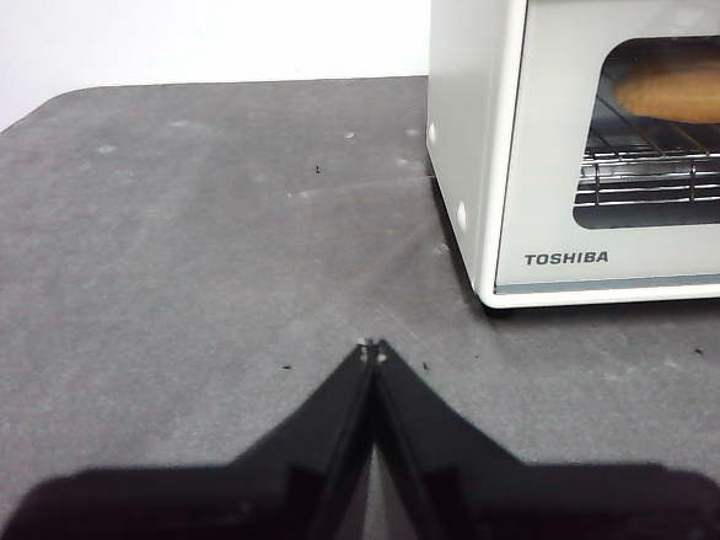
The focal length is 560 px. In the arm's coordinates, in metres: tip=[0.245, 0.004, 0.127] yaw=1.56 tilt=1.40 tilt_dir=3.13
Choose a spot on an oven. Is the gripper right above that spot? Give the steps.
Oven: at (591, 118)
Going straight down, the gripper lands: below the image
Gap right in the image ≈ 0.094 m
Gap up in the image ≈ 0.145 m
Image right, in the arm's axes = (cos(yaw), sin(yaw)) = (cos(1.56), sin(1.56)) = (0.011, 1.000)
Image up, in the arm's axes = (-sin(yaw), cos(yaw)) = (-1.000, 0.011)
Move = gap right × image right + gap up × image up = 0.094 × (0.011, 1.000) + 0.145 × (-1.000, 0.011) = (-0.144, 0.096) m
Target = tip + move = (0.245, 0.004) + (-0.144, 0.096) = (0.101, 0.100) m
Distance to move = √((-0.144)² + 0.096²) = 0.173 m
Lined up (within 0.02 m)? 0.173 ≥ 0.02, so no
